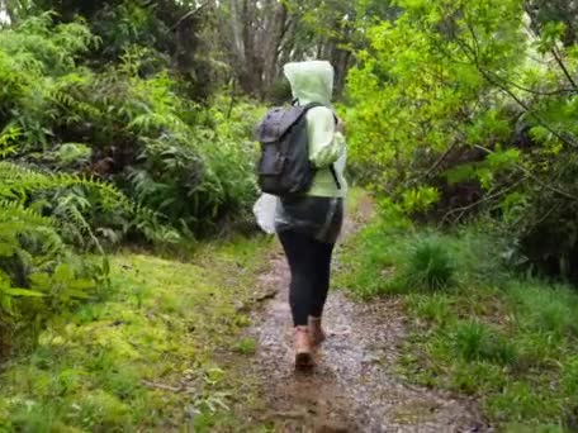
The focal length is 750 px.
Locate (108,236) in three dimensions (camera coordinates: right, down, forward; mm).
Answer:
(-1693, 184, 7038)

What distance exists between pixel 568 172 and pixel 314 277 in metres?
3.08

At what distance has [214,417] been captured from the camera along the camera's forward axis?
4230 mm

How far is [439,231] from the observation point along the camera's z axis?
31.2 ft

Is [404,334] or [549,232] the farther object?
[549,232]

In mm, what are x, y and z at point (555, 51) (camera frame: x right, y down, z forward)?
(1903, -1180, 5328)

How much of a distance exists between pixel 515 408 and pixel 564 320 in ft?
5.76

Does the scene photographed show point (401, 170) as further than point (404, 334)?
Yes

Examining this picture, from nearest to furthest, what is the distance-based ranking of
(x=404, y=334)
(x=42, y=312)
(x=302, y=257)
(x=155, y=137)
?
(x=42, y=312) < (x=302, y=257) < (x=404, y=334) < (x=155, y=137)

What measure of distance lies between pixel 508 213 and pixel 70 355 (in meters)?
5.09

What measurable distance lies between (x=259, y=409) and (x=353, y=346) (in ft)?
5.29

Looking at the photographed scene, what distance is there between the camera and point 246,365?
529cm

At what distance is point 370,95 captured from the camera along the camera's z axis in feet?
23.4

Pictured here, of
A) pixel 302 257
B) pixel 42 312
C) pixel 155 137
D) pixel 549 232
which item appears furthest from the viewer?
pixel 155 137

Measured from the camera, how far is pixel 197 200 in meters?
8.56

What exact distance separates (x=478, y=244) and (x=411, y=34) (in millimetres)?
3170

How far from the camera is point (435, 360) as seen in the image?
18.2ft

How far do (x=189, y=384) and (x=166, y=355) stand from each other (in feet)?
1.35

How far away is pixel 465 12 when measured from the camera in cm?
488

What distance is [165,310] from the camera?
5801 millimetres

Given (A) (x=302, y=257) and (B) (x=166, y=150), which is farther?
(B) (x=166, y=150)

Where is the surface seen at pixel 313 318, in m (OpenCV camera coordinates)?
(0.19, 0.76, 5.61)

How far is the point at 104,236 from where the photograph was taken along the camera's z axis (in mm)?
7027
